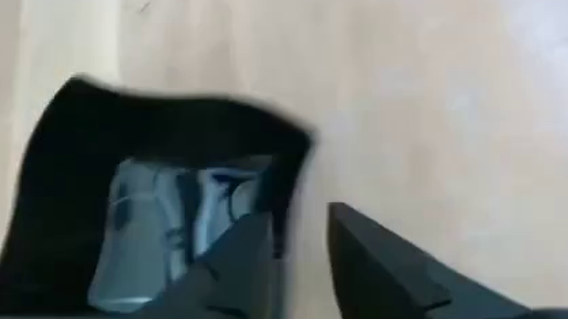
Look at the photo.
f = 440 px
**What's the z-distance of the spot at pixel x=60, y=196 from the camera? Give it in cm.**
About 15.8 centimetres

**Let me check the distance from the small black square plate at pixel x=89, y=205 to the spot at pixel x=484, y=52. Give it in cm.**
About 15.8 centimetres

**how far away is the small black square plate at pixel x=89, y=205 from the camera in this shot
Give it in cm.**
About 15.7 centimetres

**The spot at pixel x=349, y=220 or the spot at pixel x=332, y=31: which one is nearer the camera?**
The spot at pixel x=349, y=220

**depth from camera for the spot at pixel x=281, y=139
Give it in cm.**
About 16.3 centimetres

